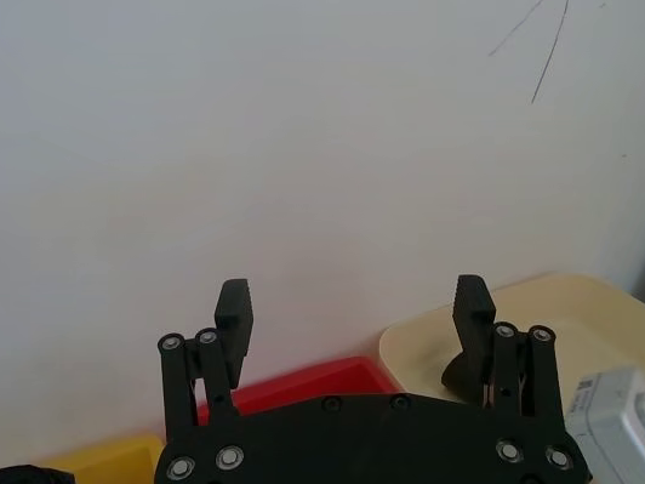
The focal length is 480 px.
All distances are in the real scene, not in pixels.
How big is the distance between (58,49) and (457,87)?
29.7 cm

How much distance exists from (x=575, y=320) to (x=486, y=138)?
33.4cm

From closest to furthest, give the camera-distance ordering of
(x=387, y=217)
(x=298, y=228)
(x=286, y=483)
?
1. (x=286, y=483)
2. (x=298, y=228)
3. (x=387, y=217)

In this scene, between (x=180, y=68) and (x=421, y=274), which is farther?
(x=421, y=274)

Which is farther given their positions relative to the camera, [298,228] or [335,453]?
[298,228]

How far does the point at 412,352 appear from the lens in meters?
0.513

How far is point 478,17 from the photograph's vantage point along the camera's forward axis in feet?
1.270

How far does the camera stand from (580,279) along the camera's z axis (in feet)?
2.025

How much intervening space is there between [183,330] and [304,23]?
241mm

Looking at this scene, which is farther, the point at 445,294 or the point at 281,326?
the point at 445,294

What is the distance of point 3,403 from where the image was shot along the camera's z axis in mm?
330

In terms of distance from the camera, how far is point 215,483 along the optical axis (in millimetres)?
99

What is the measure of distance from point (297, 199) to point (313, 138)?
4.8 centimetres

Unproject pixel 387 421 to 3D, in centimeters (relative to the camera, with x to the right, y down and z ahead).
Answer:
(1.5, 4.1, 10.8)

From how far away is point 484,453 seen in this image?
0.100 meters

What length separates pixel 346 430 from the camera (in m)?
0.107

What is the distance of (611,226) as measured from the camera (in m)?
0.646

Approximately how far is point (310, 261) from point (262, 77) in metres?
0.157

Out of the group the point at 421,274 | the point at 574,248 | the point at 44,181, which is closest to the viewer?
the point at 44,181

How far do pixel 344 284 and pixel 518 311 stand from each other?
27.4 centimetres

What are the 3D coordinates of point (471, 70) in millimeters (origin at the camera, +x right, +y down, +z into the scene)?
(127, -146, 406)

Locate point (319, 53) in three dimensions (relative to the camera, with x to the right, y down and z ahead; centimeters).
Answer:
(-0.2, -13.0, 33.4)

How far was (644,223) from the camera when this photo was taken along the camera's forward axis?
0.691 meters
